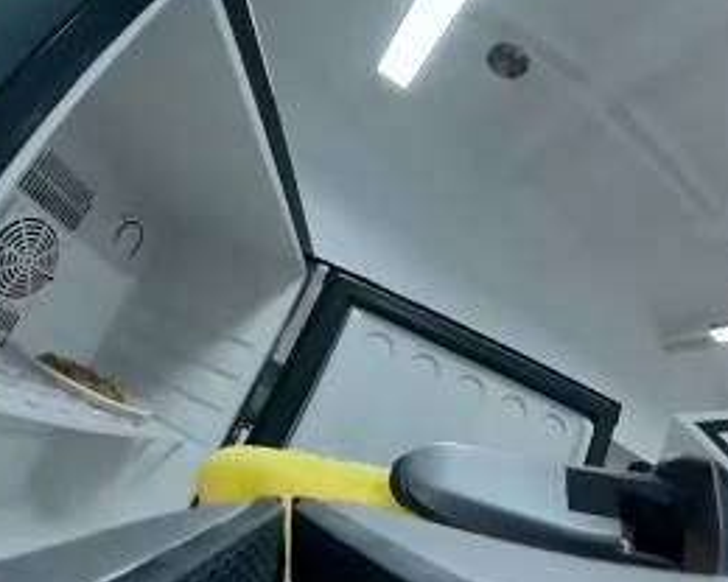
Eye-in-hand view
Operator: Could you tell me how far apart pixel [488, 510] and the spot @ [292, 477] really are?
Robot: 0.2 ft
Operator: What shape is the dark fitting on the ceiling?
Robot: round
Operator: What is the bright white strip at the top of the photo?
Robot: a ceiling light
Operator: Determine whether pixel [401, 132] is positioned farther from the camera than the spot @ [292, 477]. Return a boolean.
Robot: true
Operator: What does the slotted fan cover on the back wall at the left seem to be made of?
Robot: plastic
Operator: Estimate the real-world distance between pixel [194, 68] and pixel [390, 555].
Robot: 0.9 ft
